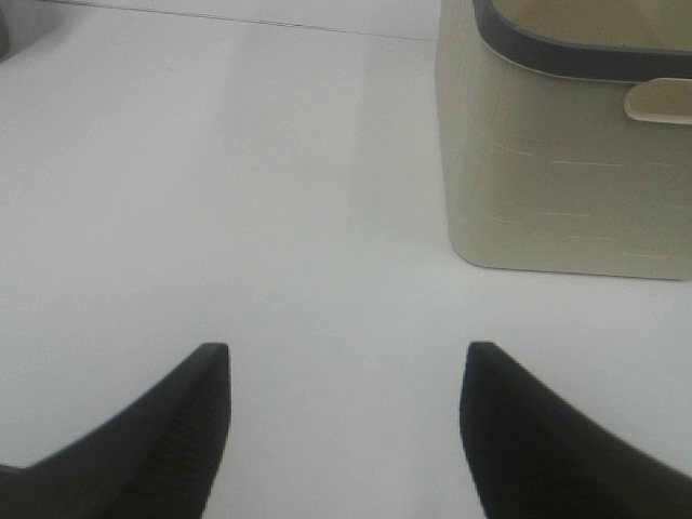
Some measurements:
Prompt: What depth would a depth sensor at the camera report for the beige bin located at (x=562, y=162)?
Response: 35.0cm.

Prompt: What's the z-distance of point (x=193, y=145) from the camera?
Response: 53.9cm.

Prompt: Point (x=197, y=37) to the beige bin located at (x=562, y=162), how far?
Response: 49.6cm.

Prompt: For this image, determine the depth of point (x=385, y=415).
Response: 36.8cm.

